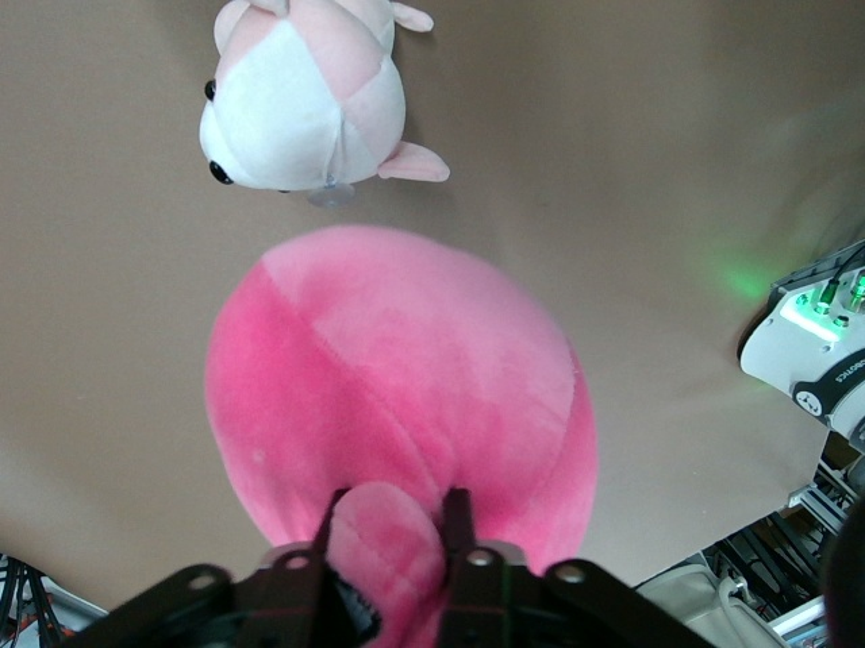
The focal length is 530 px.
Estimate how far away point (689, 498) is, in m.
1.001
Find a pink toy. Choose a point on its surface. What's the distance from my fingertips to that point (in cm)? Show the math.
Where the fingertips would meet: at (401, 516), depth ≈ 16.4 cm
Pink toy: at (383, 367), depth ≈ 17.1 cm
Ahead = object depth − fingertip depth = 17.1 − 16.4 = 0.7 cm
Right of the fingertips ≈ -0.6 cm
Down from the fingertips ≈ -4.6 cm
Straight-line distance = √(ahead² + right² + down²) = √(0.7² + (-0.6)² + (-4.6)²) = 4.7 cm
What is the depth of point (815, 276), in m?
0.695
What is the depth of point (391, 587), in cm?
11.6
